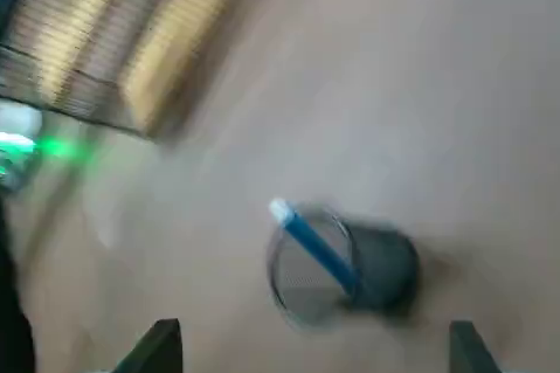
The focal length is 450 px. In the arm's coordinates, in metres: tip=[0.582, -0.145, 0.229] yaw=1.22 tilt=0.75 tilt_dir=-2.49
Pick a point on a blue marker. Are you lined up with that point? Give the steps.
Blue marker: at (319, 246)
Spot straight below the gripper: (525, 301)
Error right in the picture: about -0.114 m
Error up in the picture: about 0.040 m
Picture right, in the arm's axes = (cos(yaw), sin(yaw)) = (cos(1.22), sin(1.22)) = (0.344, 0.939)
Picture up, in the arm's axes = (-sin(yaw), cos(yaw)) = (-0.939, 0.344)
Move = error right * picture right + error up * picture up = -0.114 * (0.344, 0.939) + 0.040 * (-0.939, 0.344) = (-0.077, -0.093) m
Target = tip + move = (0.582, -0.145) + (-0.077, -0.093) = (0.505, -0.238) m
Distance to move = sqrt((-0.077)^2 + (-0.093)^2) = 0.121 m
Lined up (within 0.02 m)? 0.121 >= 0.02, so no
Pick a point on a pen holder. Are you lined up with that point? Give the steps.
Pen holder: at (365, 269)
Spot straight below the gripper: (525, 301)
Error right in the picture: about -0.103 m
Error up in the picture: about 0.024 m
Picture right, in the arm's axes = (cos(yaw), sin(yaw)) = (cos(1.22), sin(1.22)) = (0.344, 0.939)
Picture up, in the arm's axes = (-sin(yaw), cos(yaw)) = (-0.939, 0.344)
Move = error right * picture right + error up * picture up = -0.103 * (0.344, 0.939) + 0.024 * (-0.939, 0.344) = (-0.058, -0.088) m
Target = tip + move = (0.582, -0.145) + (-0.058, -0.088) = (0.524, -0.233) m
Distance to move = sqrt((-0.058)^2 + (-0.088)^2) = 0.105 m
Lined up (within 0.02 m)? 0.105 >= 0.02, so no
